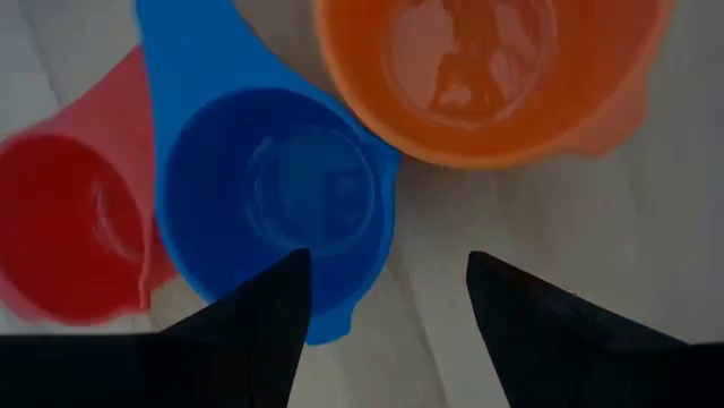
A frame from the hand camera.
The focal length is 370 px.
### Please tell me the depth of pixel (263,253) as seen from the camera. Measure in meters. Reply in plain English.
Looking through the camera, pixel (263,253) is about 0.154 meters away.

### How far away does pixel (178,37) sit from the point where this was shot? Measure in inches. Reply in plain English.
The camera is separated from pixel (178,37) by 4.4 inches.

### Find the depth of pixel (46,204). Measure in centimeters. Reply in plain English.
The estimated depth of pixel (46,204) from the camera is 15.0 centimeters.

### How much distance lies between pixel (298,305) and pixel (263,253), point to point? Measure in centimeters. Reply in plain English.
Straight-line distance, pixel (298,305) to pixel (263,253): 7.1 centimeters.

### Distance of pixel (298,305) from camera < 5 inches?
Yes.

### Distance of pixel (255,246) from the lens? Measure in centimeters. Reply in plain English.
From the lens, pixel (255,246) is about 15.3 centimeters away.

